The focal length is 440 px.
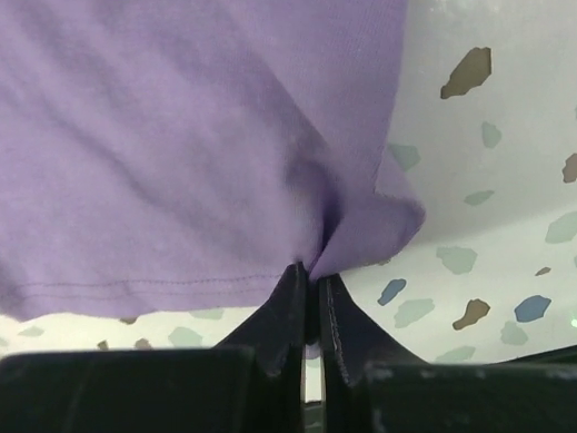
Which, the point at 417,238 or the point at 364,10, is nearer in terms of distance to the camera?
the point at 364,10

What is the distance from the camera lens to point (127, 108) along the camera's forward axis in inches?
4.92

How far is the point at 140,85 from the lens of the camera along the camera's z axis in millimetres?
120

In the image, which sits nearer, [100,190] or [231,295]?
[100,190]

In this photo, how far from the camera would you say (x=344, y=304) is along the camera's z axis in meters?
0.105

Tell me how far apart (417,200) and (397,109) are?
3.1 centimetres

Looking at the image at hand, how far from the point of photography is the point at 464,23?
0.100 m

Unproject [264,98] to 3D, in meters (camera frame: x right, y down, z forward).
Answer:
(-0.006, -0.031, 0.117)

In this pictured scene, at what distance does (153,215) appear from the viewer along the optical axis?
0.489 ft

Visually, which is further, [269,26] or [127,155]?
[127,155]

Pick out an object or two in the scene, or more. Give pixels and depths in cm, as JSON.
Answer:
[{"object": "lavender t-shirt", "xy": [176, 116], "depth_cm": 12.5}]

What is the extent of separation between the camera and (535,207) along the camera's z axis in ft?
0.424

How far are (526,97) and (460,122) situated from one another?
0.056ft

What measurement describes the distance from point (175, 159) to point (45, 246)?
0.070 meters

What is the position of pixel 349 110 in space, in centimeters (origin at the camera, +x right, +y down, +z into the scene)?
(1.6, -2.7, 11.3)

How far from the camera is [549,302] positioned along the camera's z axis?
154 millimetres

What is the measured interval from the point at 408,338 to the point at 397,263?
0.149 feet

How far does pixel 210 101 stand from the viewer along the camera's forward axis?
4.72 inches
